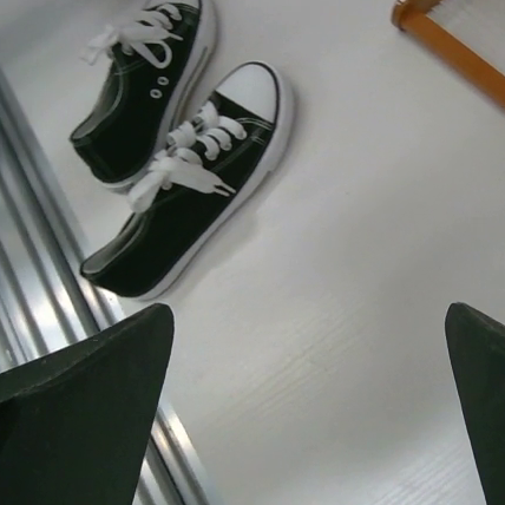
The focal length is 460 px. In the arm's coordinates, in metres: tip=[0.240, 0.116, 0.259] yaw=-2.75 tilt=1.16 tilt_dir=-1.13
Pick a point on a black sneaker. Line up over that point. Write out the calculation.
Black sneaker: at (158, 51)
Spot straight below the gripper: (348, 362)
Offset right in the image ~ -0.165 m
Offset up in the image ~ 0.273 m
Image right, in the arm's axes = (cos(yaw), sin(yaw)) = (cos(-2.75), sin(-2.75)) = (-0.924, -0.382)
Image up, in the arm's axes = (-sin(yaw), cos(yaw)) = (0.382, -0.924)
Move = offset right * image right + offset up * image up = -0.165 * (-0.924, -0.382) + 0.273 * (0.382, -0.924) = (0.257, -0.189) m
Goal = tip + move = (0.240, 0.116) + (0.257, -0.189) = (0.497, -0.073) m
Length of the move = sqrt(0.257**2 + (-0.189)**2) = 0.319 m
Lined up before moving (within 0.02 m)? 0.319 >= 0.02, so no
